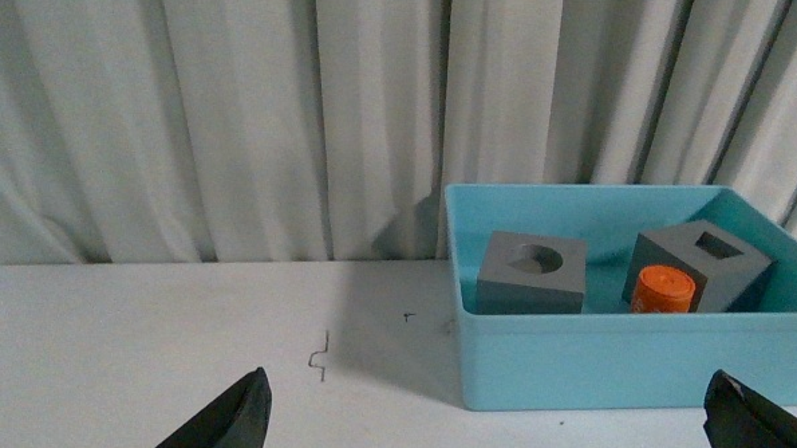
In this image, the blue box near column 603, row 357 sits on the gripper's right.
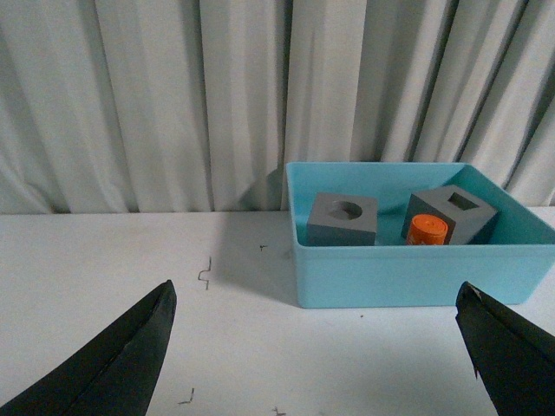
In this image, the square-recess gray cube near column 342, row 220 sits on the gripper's right.
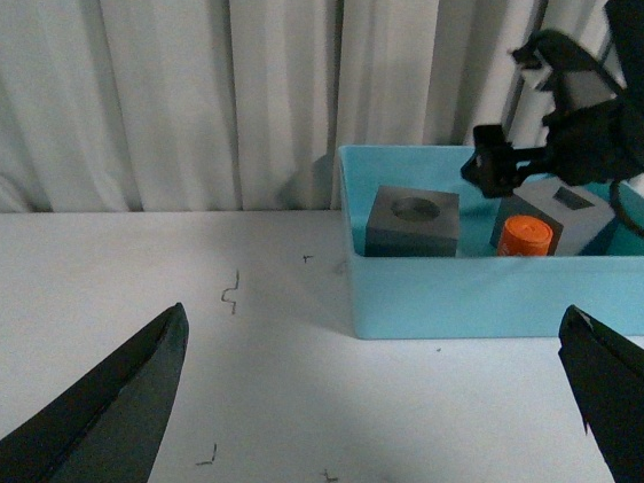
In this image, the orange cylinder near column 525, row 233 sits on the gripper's right.
